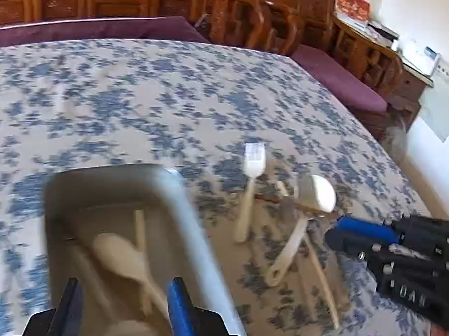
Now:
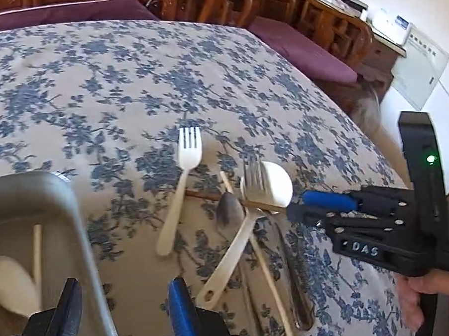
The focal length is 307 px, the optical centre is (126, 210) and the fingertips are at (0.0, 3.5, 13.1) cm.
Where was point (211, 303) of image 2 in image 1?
[277, 281]
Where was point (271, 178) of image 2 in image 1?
[318, 190]
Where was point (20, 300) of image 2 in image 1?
[132, 268]
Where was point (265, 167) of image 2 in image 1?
[314, 180]
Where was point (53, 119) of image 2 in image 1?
[139, 125]
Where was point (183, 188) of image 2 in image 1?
[252, 192]
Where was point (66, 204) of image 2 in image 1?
[169, 193]
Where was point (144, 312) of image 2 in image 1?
[231, 283]
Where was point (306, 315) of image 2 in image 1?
[346, 298]
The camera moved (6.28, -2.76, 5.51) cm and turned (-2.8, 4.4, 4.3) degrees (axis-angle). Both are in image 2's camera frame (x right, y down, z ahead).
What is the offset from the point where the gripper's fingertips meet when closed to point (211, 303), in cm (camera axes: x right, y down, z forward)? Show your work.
Same point in image 1: (277, 281)
Lens distortion: large, but it mostly cancels out here
Without the rotation = (277, 281) rotated by (2.8, -4.4, -4.3) degrees = (252, 253)
Disparity in y = 253 - 303 = -50 px
Pixels from centre = 253 - 210 = 43 px
Depth = (focal length × move down - pixels from centre × move ahead) / disparity = (307 × (-2.76) - 43 × 5.51) / (-50) = (-847.32 - 236.93) / (-50) = -1084.25 / (-50) = 21.7 cm
Right of the camera ≈ 6.4 cm
Down from the camera ≈ 7.0 cm
Offset = (right, down, depth) - fingertips = (6.4, 7.0, 21.7) - (0.0, 3.5, 13.1) = (6.4, 3.5, 8.6) cm
Between the fingers? no
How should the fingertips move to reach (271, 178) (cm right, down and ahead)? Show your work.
Same point in image 1: (318, 190)
Lens distortion: too large to triangulate
Depth by eye ≈ 29.2 cm
Right of the camera ≈ 15.0 cm
Down from the camera ≈ -3.3 cm
Offset = (right, down, depth) - fingertips = (15.0, -3.3, 29.2) - (0.0, 3.5, 13.1) = (15.0, -6.8, 16.1) cm
Between the fingers? no
